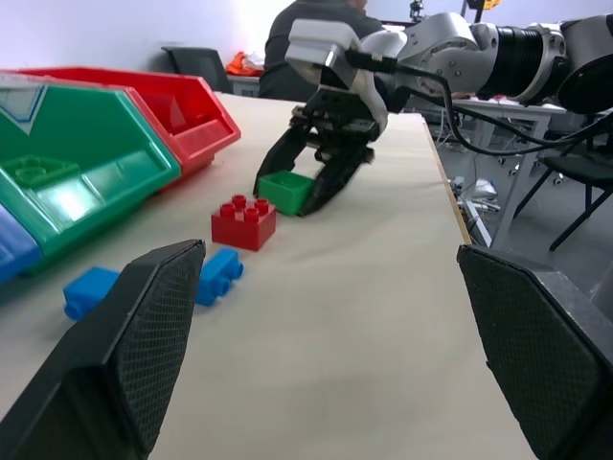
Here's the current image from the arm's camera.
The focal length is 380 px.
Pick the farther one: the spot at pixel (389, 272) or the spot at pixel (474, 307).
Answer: the spot at pixel (389, 272)
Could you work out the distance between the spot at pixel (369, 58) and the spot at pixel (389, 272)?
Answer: 14.2 centimeters
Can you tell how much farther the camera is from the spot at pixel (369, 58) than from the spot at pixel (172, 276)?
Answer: 17.1 centimeters
